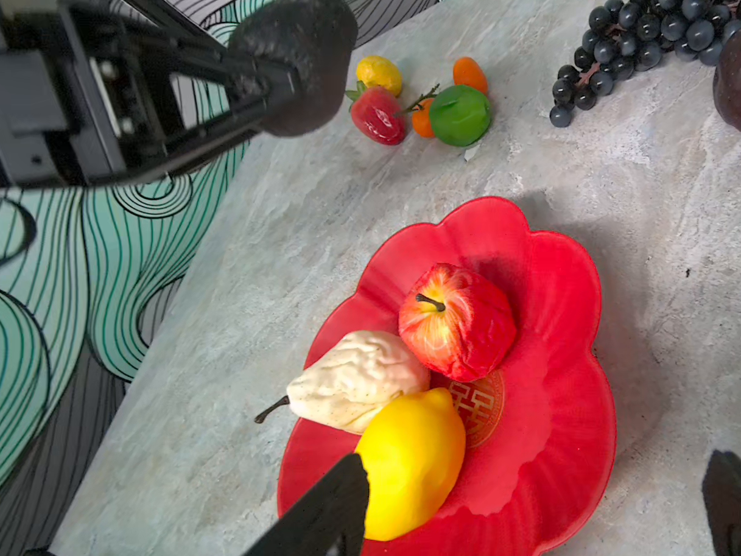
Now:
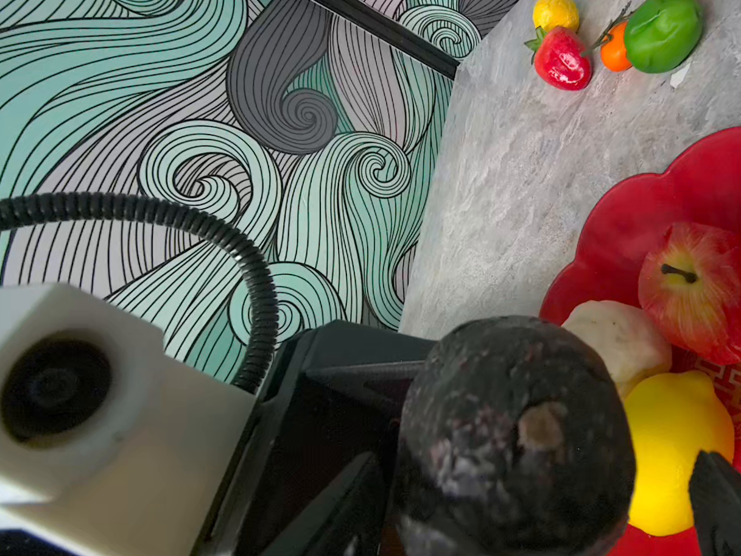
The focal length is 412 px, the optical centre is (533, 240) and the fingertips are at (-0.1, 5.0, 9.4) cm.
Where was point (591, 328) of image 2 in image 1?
[355, 353]
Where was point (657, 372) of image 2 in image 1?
[410, 393]
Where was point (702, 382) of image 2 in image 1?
[442, 396]
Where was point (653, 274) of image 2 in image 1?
[411, 303]
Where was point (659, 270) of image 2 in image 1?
[416, 299]
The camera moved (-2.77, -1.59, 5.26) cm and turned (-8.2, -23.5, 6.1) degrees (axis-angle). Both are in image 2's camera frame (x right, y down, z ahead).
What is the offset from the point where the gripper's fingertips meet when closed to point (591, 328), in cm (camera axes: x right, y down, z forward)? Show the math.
Same point in image 1: (355, 353)
Lens distortion: small
With the camera's turn undone = (355, 353) rotated by (8.2, 23.5, -6.1) degrees = (545, 293)
Parallax in x = 545 - 591 = -46 px
Pixels from centre = 545 - 533 = 12 px
Depth = (focal length · move right - pixels from centre · move ahead) / parallax = (412 · (-2.77) - 12 · 5.26) / (-46) = (-1141.24 - 63.12) / (-46) = -1204.36 / (-46) = 26.2 cm
Right of the camera ≈ 3.6 cm
Down from the camera ≈ 5.2 cm
Offset = (right, down, depth) - fingertips = (3.6, 5.2, 26.2) - (-0.1, 5.0, 9.4) = (3.7, 0.2, 16.8) cm
Between the fingers? no
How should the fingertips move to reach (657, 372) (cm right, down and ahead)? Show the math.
Same point in image 1: (410, 393)
Lens distortion: small
With the camera's turn undone = (410, 393) rotated by (8.2, 23.5, -6.1) degrees = (597, 328)
Parallax in x = 597 - 657 = -60 px
Pixels from centre = 597 - 533 = 64 px
Depth = (focal length · move right - pixels from centre · move ahead) / parallax = (412 · (-2.77) - 64 · 5.26) / (-60) = (-1141.24 - 336.64) / (-60) = -1477.88 / (-60) = 24.6 cm
Right of the camera ≈ 7.4 cm
Down from the camera ≈ 7.4 cm
Offset = (right, down, depth) - fingertips = (7.4, 7.4, 24.6) - (-0.1, 5.0, 9.4) = (7.5, 2.4, 15.2) cm
Between the fingers? no
